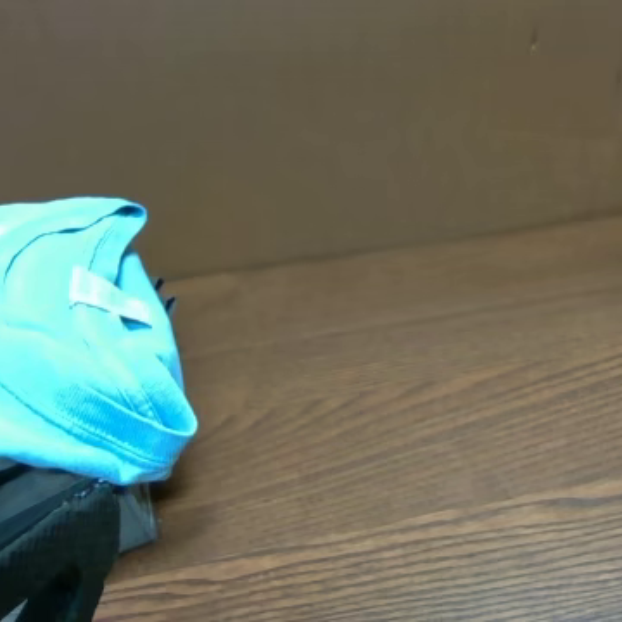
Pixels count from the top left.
the garment at pixel x=9, y=360 side-to-side offset: left: 17.5 centimeters
the garment at pixel x=9, y=360 distance from viewpoint: 25.7 centimeters
